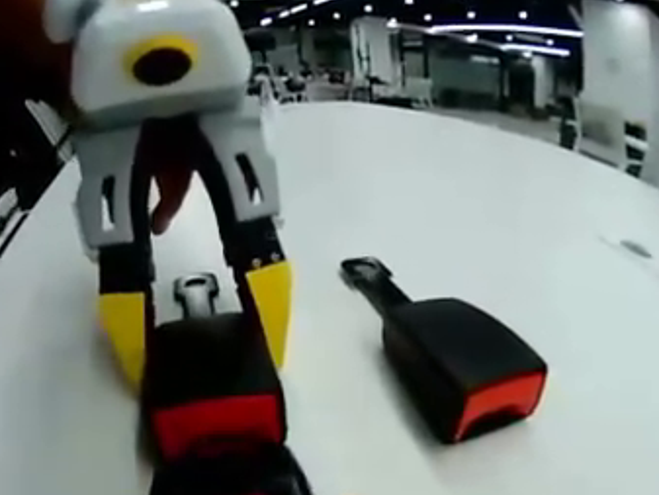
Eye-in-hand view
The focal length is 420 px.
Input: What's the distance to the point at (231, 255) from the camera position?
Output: 0.185m or so.
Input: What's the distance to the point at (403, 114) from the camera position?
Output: 1.189m or so.
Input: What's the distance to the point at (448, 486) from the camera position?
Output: 0.127m or so.
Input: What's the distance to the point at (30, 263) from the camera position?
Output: 0.287m or so.
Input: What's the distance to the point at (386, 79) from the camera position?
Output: 5.679m or so.
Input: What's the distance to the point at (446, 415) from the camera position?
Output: 0.140m or so.
